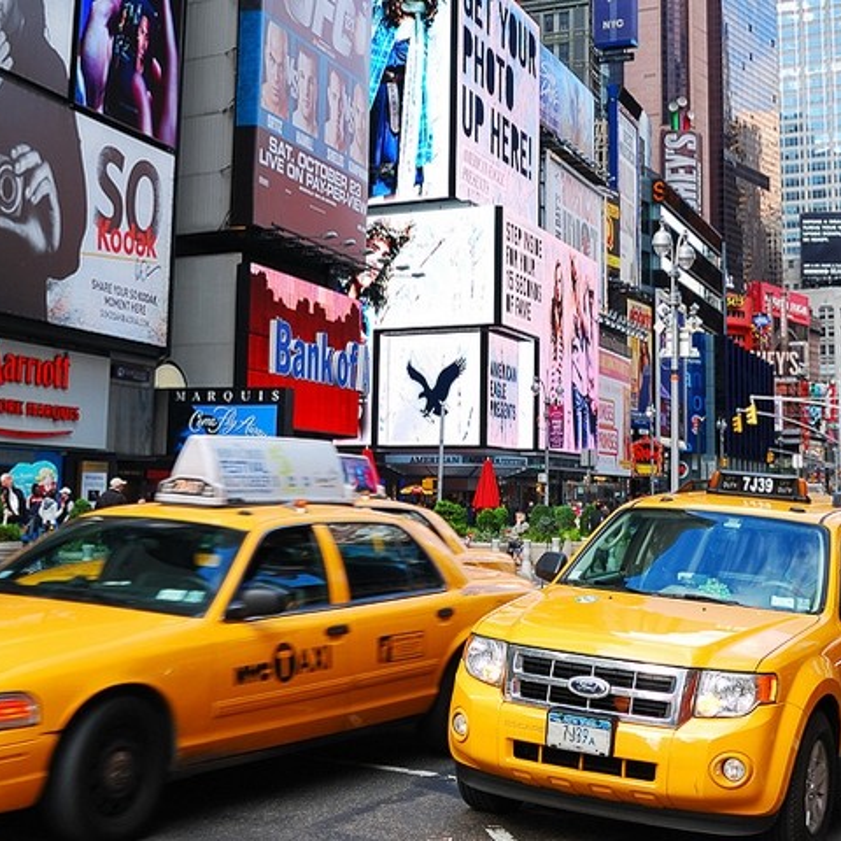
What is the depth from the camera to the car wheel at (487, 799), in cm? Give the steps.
Edges: (456, 784), (518, 806)
Real size across the line of sight ≈ 32.7 cm
Apparent size = sqrt((518 - 456)^2 + (806 - 784)^2) = 66 px
Focal length ≈ 1250 px
Depth = focal length * real size / apparent size = 1250 * 32.7 / 66 = 619.3 cm
